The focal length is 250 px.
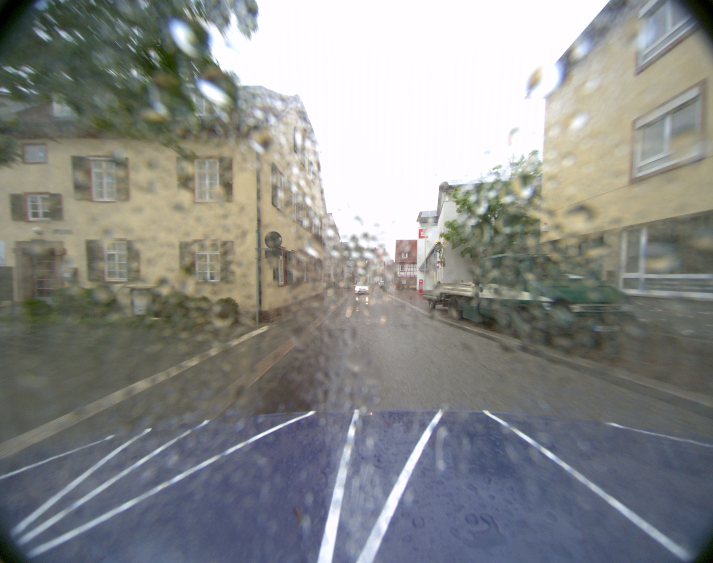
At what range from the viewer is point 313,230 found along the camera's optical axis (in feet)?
55.0

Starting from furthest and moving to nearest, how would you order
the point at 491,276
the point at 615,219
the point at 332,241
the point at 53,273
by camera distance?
the point at 332,241 → the point at 53,273 → the point at 615,219 → the point at 491,276

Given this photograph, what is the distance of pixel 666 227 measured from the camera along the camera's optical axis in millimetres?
8099

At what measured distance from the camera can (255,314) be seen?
8.98 meters

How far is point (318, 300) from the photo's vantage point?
17553 mm

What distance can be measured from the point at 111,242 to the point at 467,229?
18.6 metres

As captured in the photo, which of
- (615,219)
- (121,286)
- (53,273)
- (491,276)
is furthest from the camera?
(53,273)

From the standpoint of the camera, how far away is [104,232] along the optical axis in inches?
356

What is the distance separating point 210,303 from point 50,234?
21.2ft

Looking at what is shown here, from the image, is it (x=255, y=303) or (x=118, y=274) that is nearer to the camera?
(x=255, y=303)

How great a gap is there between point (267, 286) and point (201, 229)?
310cm

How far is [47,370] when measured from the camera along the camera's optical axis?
4425 mm

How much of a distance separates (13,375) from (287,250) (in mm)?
8096

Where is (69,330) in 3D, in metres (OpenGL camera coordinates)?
(-8.43, -1.35, -7.32)

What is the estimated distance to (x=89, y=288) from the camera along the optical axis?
9180 millimetres

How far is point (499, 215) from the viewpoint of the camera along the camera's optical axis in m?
17.4

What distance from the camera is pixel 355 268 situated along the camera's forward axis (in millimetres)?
55962

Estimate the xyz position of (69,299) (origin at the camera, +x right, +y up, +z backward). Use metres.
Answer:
(-9.38, -0.49, -8.15)

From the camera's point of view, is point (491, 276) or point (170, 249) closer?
point (491, 276)

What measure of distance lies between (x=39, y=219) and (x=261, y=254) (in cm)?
1026

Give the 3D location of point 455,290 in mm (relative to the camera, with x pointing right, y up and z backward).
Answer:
(3640, -234, -9296)

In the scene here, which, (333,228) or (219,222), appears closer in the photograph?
(219,222)

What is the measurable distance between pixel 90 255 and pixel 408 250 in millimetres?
47184
